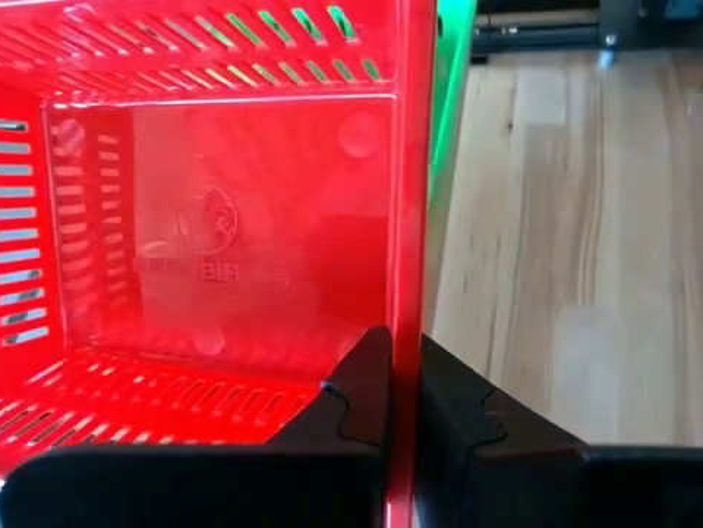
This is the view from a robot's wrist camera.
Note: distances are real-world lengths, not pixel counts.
Distance of pixel (686, 283) relative to pixel (630, 176)?

10.1 centimeters

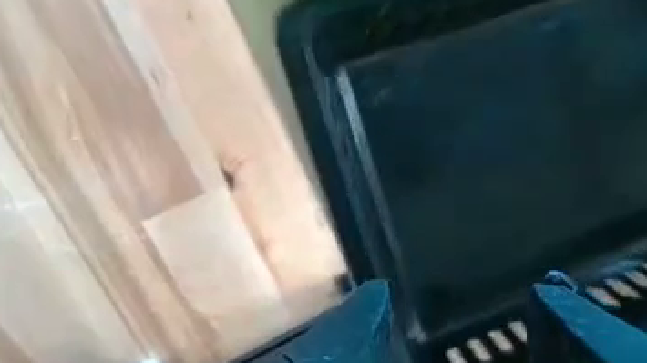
Distance of pixel (556, 311) relative to pixel (540, 309)?

0.7 centimeters

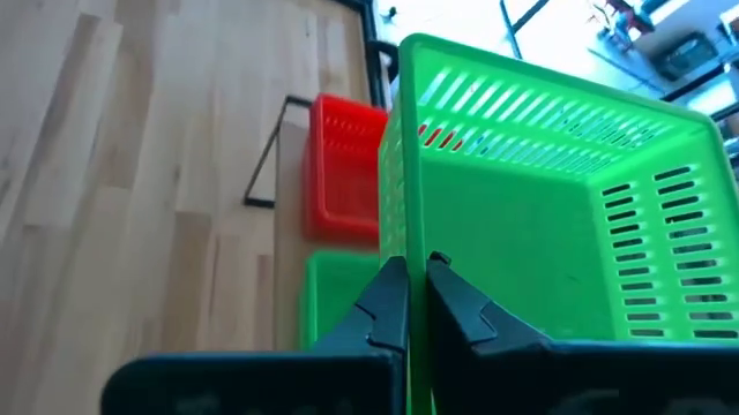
Distance of pixel (198, 188) relative to pixel (560, 136)?

39.9 centimeters

